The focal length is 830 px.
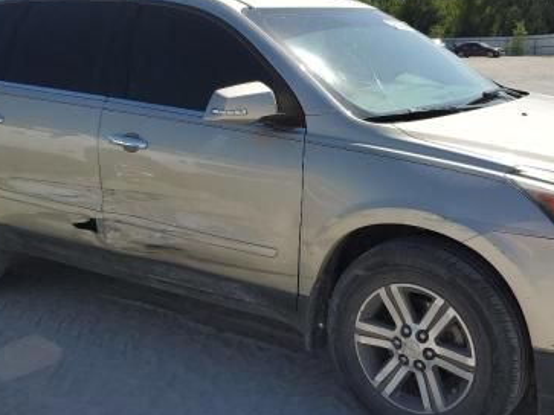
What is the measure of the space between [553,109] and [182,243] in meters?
1.99

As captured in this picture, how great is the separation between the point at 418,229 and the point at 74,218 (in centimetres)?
201

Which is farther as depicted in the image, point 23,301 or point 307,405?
point 23,301

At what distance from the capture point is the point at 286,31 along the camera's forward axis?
3.96m

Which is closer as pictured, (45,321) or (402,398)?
(402,398)

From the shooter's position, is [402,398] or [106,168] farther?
[106,168]

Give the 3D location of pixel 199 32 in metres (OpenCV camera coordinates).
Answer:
(-0.38, -0.86, 4.10)

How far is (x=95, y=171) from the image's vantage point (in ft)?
14.1

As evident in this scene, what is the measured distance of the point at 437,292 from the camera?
3.27m

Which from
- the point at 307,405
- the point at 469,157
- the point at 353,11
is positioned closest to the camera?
the point at 469,157

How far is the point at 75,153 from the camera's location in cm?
439

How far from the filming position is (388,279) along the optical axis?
11.1 feet

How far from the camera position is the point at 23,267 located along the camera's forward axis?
229 inches

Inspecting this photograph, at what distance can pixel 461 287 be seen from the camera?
10.4 feet

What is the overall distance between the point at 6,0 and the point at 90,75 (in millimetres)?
1013

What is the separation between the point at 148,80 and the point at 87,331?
4.95 feet

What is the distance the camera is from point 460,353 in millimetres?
3270

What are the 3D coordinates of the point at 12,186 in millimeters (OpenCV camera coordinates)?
(-1489, -117, 4775)

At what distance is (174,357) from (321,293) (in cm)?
109

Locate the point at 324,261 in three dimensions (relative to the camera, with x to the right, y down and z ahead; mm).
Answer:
(206, 235, 3592)

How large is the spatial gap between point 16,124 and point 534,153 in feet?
9.40

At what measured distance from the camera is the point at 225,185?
150 inches

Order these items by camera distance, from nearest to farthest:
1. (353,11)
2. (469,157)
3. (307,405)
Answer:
(469,157), (307,405), (353,11)
